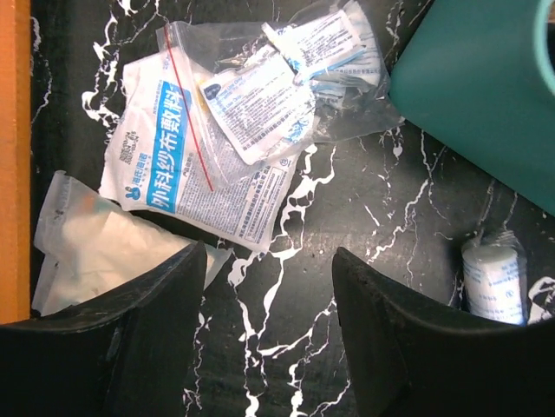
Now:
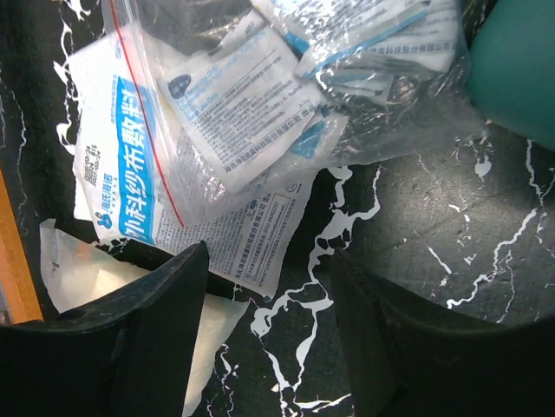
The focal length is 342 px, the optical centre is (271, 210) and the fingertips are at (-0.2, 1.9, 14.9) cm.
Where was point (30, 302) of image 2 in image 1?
[21, 249]
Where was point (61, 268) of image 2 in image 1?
[65, 215]
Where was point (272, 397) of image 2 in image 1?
[239, 347]
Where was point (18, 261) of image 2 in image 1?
[23, 206]
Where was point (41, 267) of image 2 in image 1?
[40, 215]
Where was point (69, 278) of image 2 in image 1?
[72, 224]
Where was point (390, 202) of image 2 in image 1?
[341, 171]
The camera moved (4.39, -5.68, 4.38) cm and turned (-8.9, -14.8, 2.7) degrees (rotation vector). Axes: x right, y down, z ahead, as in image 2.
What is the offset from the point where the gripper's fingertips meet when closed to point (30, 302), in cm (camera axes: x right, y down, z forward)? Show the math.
In image 1: (21, 249)
Lens distortion: small
With the camera's turn undone = (21, 249) rotated by (8.9, 14.8, -2.7) degrees = (139, 202)
Shift in x = 139 - 30 = 109 px
Pixels from centre = 139 - 271 = -132 px
Depth = (focal length * move right - pixels from centre * move ahead) / shift = (342 * 4.39 - (-132) * 4.38) / 109 = (1501.38 - (-578.16)) / 109 = 2079.54 / 109 = 19.1 cm
Right of the camera ~ -13.7 cm
Down from the camera ~ 5.2 cm
From the fingertips = (right, down, depth) - fingertips = (-13.7, 5.2, 19.1) - (-0.2, 1.9, 14.9) = (-13.5, 3.3, 4.2) cm
Would closing now pinch that exact spot? no
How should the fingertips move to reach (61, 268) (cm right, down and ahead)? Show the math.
In image 1: (65, 215)
Lens distortion: small
With the camera's turn undone = (65, 215) rotated by (8.9, 14.8, -2.7) degrees = (170, 170)
Shift in x = 170 - 61 = 109 px
Pixels from centre = 170 - 271 = -101 px
Depth = (focal length * move right - pixels from centre * move ahead) / shift = (342 * 4.39 - (-101) * 4.38) / 109 = (1501.38 - (-442.38)) / 109 = 1943.76 / 109 = 17.8 cm
Right of the camera ~ -11.1 cm
Down from the camera ~ 3.1 cm
From the fingertips = (right, down, depth) - fingertips = (-11.1, 3.1, 17.8) - (-0.2, 1.9, 14.9) = (-10.9, 1.2, 2.9) cm
Would closing now pinch that exact spot? no
